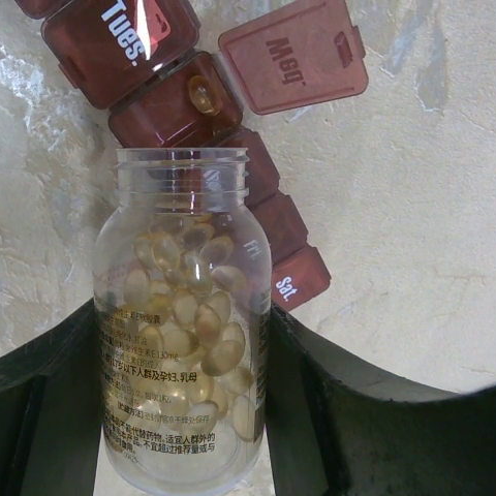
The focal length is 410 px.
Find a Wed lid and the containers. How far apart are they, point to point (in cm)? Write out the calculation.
Wed lid: pixel (292, 54), depth ≈ 10.9 cm
Containers: pixel (119, 47), depth ≈ 11.4 cm
Difference across the image ≈ 4.8 cm
Depth difference = 11.4 - 10.9 = 0.5 cm
Distance = sqrt(difference across the image^2 + depth difference^2) = sqrt(4.8^2 + 0.5^2) = 4.8 cm
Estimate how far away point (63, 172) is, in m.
0.153
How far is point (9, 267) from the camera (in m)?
0.169
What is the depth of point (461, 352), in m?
0.263
